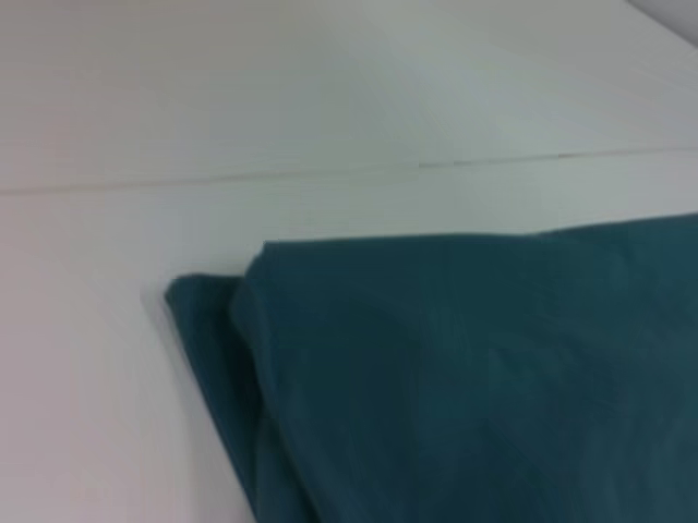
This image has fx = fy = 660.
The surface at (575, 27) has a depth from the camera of 84.0 centimeters.
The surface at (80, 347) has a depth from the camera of 29.0 centimeters.
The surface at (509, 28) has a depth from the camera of 76.9 centimeters.
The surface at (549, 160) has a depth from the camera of 54.3 centimeters.
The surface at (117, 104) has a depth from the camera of 43.7 centimeters.
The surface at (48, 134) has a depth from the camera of 39.5 centimeters.
